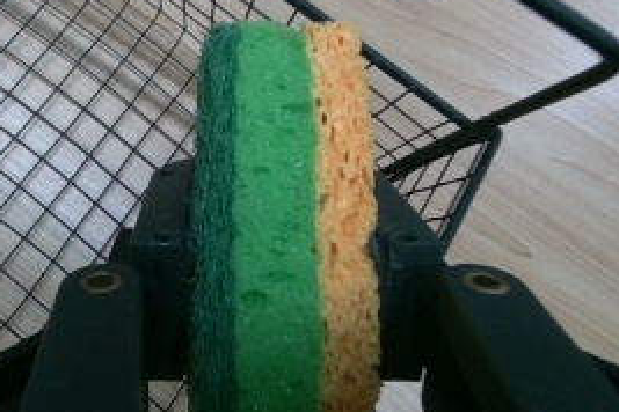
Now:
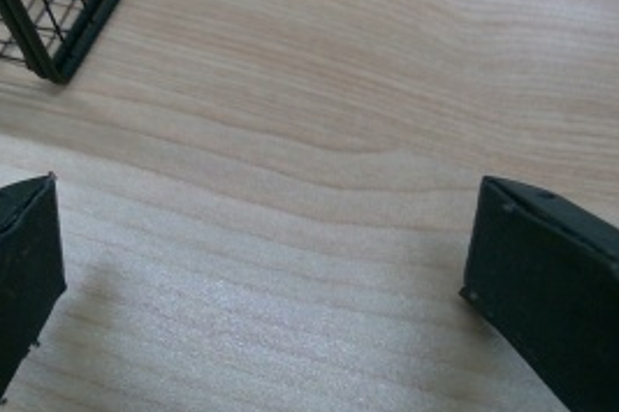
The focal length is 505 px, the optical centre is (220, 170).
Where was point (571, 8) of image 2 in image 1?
out of view
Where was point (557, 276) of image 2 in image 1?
on the gripper
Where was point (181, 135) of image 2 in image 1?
out of view
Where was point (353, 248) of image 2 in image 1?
out of view
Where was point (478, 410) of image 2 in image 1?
out of view
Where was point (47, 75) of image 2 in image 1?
out of view
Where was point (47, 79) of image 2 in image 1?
out of view
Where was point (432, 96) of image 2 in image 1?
out of view
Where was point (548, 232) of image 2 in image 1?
on the gripper
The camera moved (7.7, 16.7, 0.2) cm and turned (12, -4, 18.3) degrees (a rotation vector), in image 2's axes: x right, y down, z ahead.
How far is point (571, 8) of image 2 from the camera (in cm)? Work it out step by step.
Match in image 1: out of view, so can't triangulate
Estimated depth ≈ 13.9 cm
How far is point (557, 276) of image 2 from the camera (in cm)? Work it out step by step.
Match in image 1: it moves with the camera, so can't triangulate
Estimated depth ≈ 7.0 cm
